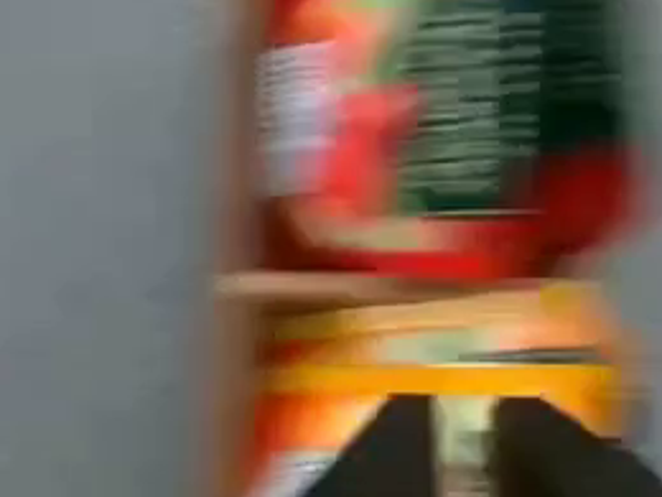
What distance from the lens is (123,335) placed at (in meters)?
0.211

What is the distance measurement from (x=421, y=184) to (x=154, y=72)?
0.109m

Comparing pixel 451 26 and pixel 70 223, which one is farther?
pixel 70 223

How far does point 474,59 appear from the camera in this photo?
14.8 cm

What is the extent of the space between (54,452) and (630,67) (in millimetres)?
157

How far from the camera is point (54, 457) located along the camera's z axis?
20.2 cm

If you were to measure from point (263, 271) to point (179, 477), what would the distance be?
2.52 inches

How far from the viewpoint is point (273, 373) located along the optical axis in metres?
0.166

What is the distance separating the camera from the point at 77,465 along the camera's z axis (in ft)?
0.662

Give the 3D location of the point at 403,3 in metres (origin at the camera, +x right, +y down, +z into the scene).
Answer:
(0.014, -0.047, 0.160)

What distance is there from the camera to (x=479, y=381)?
15.4 cm

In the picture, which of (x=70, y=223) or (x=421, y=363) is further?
(x=70, y=223)

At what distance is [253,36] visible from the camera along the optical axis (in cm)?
18.3

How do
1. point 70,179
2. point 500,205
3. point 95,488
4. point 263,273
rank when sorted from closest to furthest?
point 500,205, point 263,273, point 95,488, point 70,179

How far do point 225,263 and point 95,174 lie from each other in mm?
71

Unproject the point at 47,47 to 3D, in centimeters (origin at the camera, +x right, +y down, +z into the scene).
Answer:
(-7.8, -5.5, 23.3)

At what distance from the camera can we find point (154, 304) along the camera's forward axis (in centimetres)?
21.3

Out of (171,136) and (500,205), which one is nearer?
(500,205)

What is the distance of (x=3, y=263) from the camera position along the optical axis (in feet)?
0.709

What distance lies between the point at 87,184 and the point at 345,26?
0.295 ft

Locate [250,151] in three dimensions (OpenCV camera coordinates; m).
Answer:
(-0.017, -0.021, 0.179)

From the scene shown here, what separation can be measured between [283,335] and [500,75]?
0.066m

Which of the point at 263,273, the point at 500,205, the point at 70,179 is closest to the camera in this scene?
the point at 500,205
